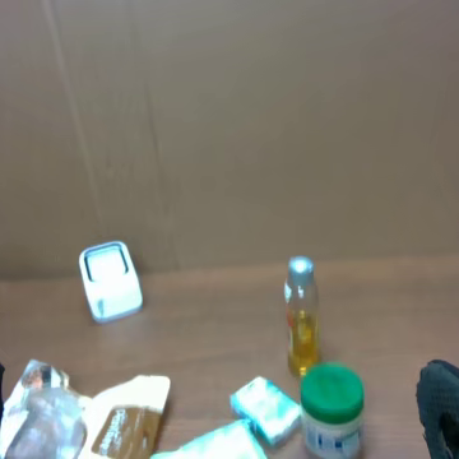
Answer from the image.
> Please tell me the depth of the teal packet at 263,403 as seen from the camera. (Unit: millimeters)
In this image, the depth of the teal packet at 263,403 is roughly 490 mm.
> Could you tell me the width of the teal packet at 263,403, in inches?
Side to side, the width of the teal packet at 263,403 is about 2.1 in.
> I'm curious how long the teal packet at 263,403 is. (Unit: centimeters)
Physically, the teal packet at 263,403 is about 7.9 cm in length.
